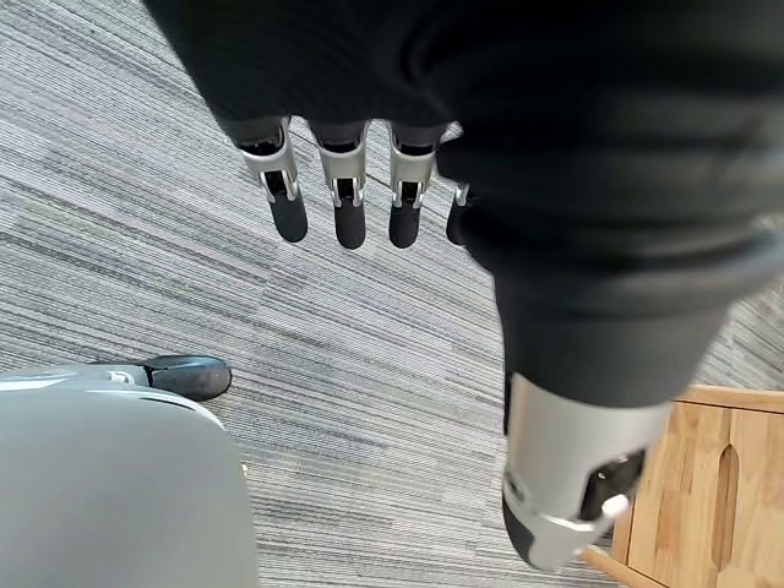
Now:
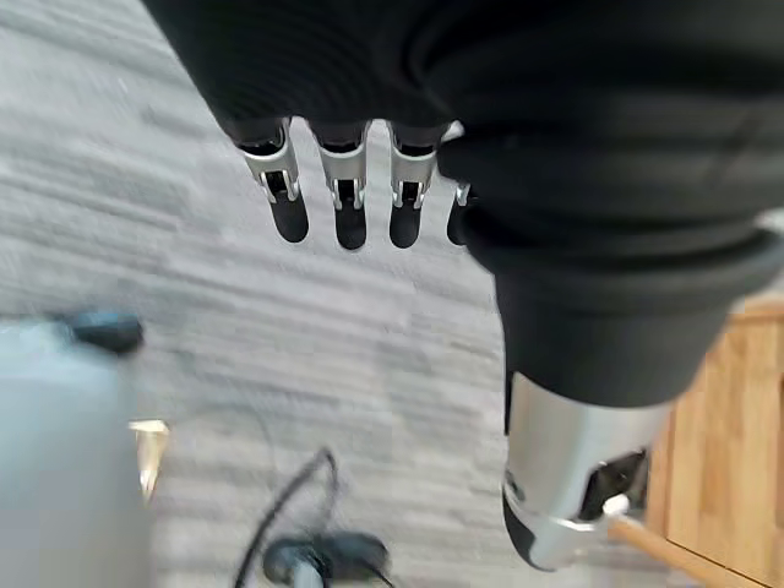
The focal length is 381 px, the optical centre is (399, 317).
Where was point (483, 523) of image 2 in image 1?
[490, 553]
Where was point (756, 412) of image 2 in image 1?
[703, 475]
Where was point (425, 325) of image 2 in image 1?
[459, 381]
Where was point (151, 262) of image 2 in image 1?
[244, 315]
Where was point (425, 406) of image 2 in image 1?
[454, 451]
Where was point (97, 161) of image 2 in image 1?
[203, 215]
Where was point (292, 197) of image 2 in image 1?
on the gripper
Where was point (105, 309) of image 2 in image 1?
[200, 356]
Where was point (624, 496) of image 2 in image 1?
on the gripper
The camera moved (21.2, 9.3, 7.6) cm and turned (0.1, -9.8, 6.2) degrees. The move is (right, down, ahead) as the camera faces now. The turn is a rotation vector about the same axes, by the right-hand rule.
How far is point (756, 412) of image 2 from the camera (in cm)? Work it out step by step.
Same point in image 1: (703, 475)
Lens distortion: small
Corrected for the turn = (703, 475) rotated by (-0.1, 9.8, -6.2) degrees = (848, 461)
Disparity in x = 848 - 756 = 92 px
Pixels from centre = 848 - 399 = 449 px
Depth = (focal length · move right - pixels from centre · move ahead) / disparity = (381 · 21.2 - 449 · 7.6) / 92 = (8077.2 - 3412.4) / 92 = 4664.8 / 92 = 50.7 cm
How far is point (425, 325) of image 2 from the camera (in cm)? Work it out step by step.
Same point in image 1: (459, 381)
Lens distortion: small
Corrected for the turn = (459, 381) rotated by (-0.1, 9.8, -6.2) degrees = (535, 374)
Disparity in x = 535 - 425 = 110 px
Pixels from centre = 535 - 399 = 136 px
Depth = (focal length · move right - pixels from centre · move ahead) / disparity = (381 · 21.2 - 136 · 7.6) / 110 = (8077.2 - 1033.6) / 110 = 7043.6 / 110 = 64.0 cm
